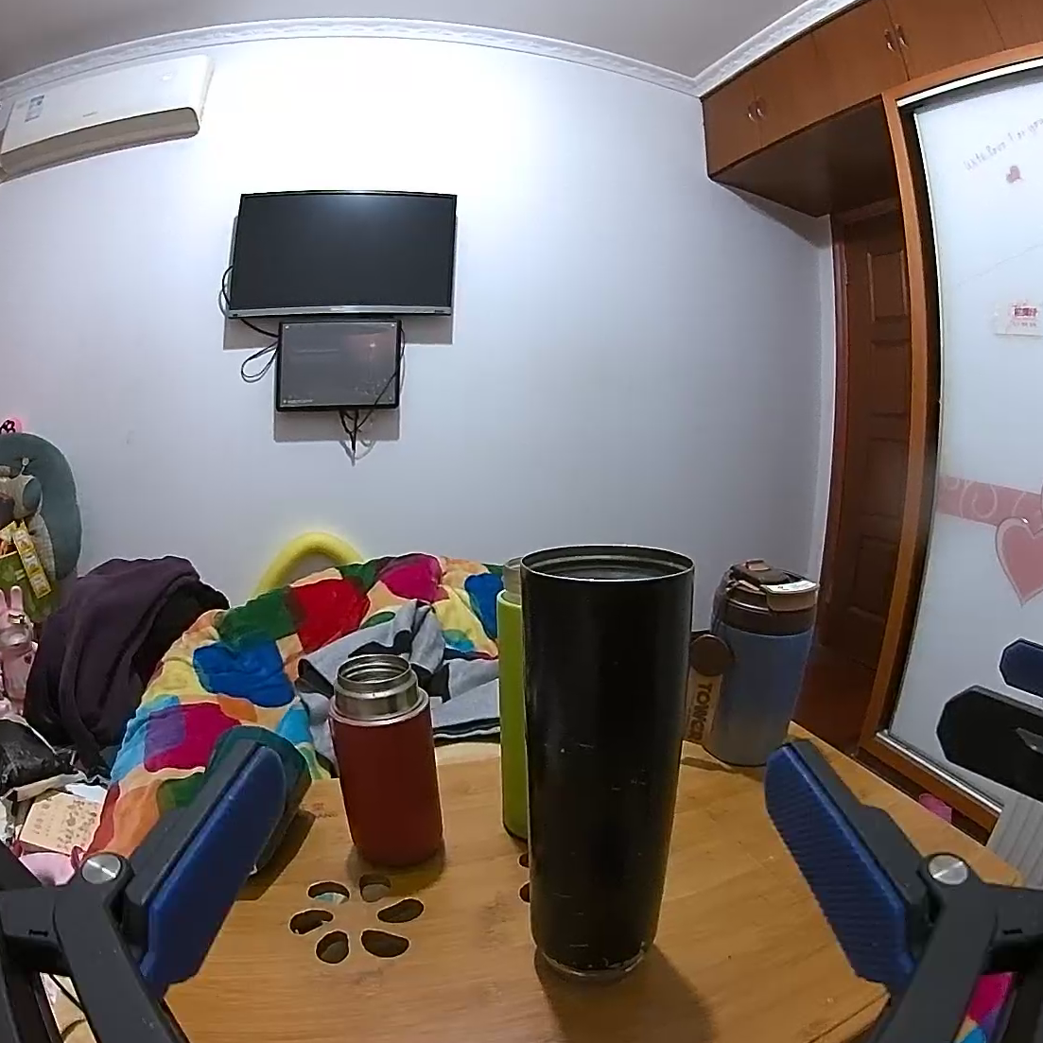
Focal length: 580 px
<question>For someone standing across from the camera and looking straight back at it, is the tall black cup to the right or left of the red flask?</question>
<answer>left</answer>
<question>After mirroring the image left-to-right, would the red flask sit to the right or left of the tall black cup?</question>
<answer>right</answer>
